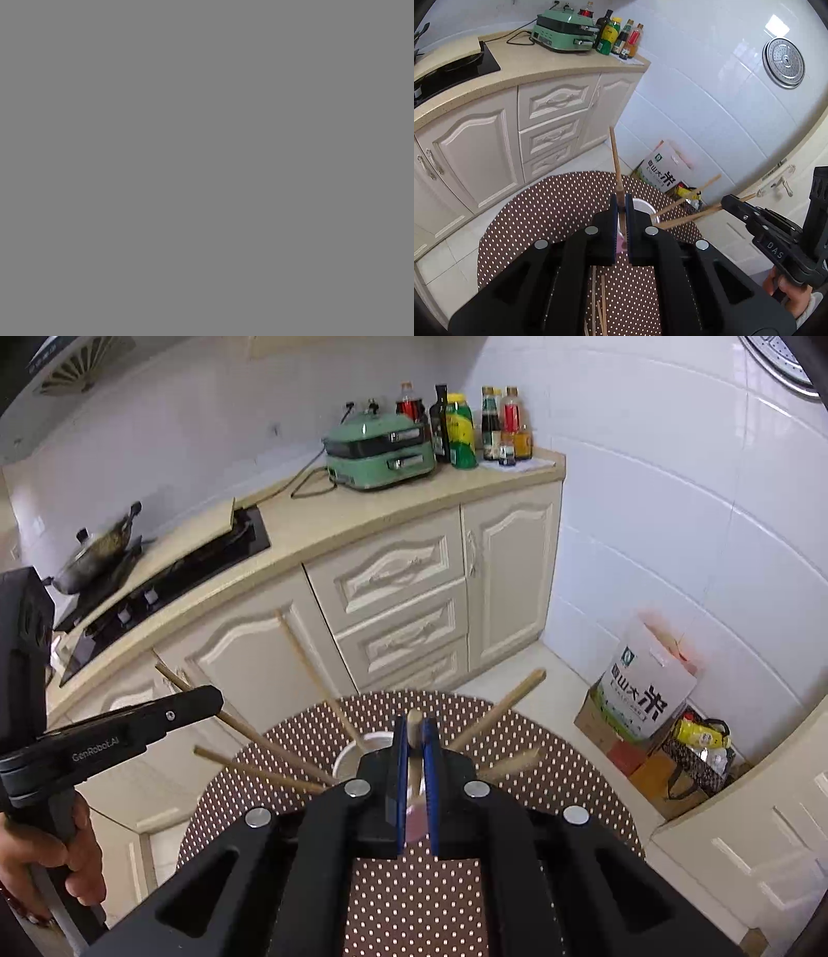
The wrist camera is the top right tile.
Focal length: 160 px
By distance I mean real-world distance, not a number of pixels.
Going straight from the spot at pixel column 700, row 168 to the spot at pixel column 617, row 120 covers 739 mm.
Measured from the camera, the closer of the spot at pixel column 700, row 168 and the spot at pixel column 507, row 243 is the spot at pixel column 507, row 243.
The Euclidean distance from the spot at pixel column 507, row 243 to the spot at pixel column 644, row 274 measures 283 mm.
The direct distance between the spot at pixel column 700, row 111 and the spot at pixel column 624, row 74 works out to 501 mm.
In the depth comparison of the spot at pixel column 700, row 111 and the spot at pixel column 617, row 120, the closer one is the spot at pixel column 700, row 111.
